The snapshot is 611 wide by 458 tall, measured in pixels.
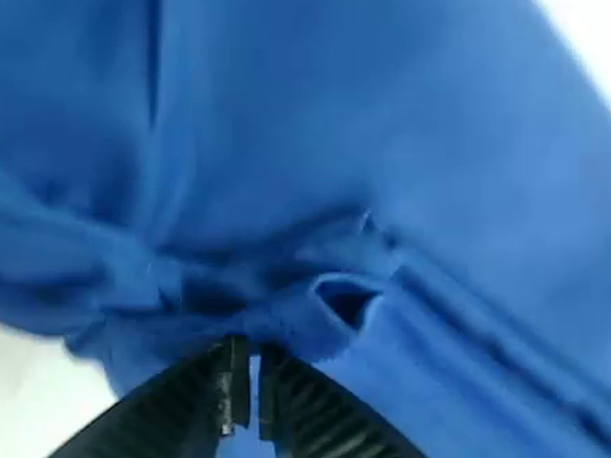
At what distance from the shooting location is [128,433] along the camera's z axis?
9.8cm

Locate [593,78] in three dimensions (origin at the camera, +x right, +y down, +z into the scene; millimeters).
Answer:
(65, -34, 147)

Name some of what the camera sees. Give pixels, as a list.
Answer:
- blue shirt (283, 145)

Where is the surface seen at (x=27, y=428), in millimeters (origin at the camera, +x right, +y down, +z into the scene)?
(-70, 50, 152)

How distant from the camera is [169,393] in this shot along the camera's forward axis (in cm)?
10.9

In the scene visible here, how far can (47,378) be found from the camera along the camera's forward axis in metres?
0.150

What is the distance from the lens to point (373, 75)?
14.0 centimetres

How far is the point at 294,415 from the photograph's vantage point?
4.13 inches

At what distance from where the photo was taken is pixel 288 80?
0.140 m

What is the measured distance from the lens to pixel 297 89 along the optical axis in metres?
0.140

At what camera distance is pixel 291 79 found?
0.140 m
